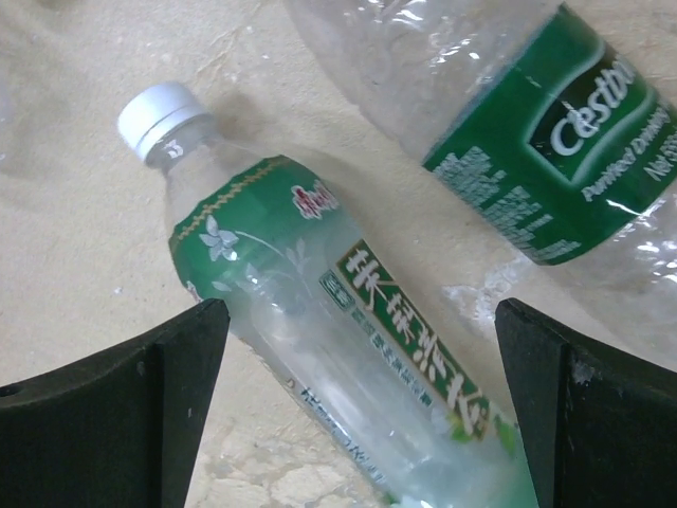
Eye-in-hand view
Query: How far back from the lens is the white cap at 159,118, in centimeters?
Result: roughly 15.8 centimeters
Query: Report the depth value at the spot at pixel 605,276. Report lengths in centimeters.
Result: roughly 14.3 centimeters
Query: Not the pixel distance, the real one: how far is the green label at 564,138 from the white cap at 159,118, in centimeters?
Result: roughly 12.8 centimeters
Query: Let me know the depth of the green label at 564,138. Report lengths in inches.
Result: roughly 4.8 inches
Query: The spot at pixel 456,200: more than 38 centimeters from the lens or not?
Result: nope
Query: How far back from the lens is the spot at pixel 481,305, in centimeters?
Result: roughly 20.3 centimeters
